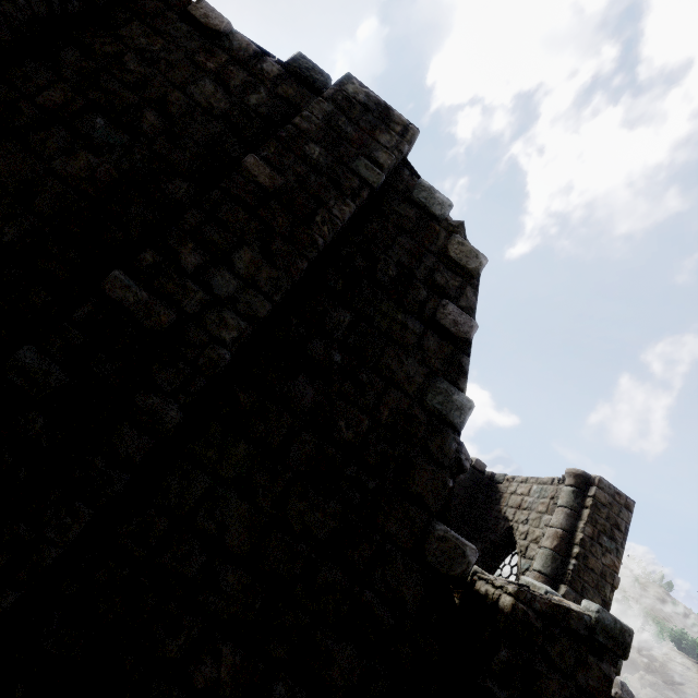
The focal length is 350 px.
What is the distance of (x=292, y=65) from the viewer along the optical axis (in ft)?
16.5

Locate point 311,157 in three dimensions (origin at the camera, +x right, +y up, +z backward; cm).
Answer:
(-46, 233, -425)

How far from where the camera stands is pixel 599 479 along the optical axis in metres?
9.57

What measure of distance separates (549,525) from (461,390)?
8158 millimetres

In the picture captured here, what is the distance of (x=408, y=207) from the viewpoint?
16.1 ft

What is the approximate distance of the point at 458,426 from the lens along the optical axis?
4.18m

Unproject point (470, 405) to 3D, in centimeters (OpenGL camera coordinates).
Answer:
(149, -69, -428)

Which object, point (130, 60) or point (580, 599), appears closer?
point (130, 60)

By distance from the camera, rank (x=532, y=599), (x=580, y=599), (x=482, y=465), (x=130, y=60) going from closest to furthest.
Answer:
(x=532, y=599), (x=130, y=60), (x=580, y=599), (x=482, y=465)

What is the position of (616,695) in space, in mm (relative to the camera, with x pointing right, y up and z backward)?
(5179, -6697, -6750)

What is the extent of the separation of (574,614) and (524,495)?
9.46 metres

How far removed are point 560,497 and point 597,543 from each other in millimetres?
1294

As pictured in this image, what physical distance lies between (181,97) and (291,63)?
168 centimetres

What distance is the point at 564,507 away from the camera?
966 cm

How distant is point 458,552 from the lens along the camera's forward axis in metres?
3.77

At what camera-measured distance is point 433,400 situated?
418 centimetres

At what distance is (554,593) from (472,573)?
1.27m

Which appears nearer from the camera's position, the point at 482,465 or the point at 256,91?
the point at 256,91

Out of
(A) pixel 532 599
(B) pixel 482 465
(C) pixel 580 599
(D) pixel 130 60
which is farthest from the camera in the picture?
(B) pixel 482 465

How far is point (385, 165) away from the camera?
450 cm

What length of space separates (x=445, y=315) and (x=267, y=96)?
3899mm

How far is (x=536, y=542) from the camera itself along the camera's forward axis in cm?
1032
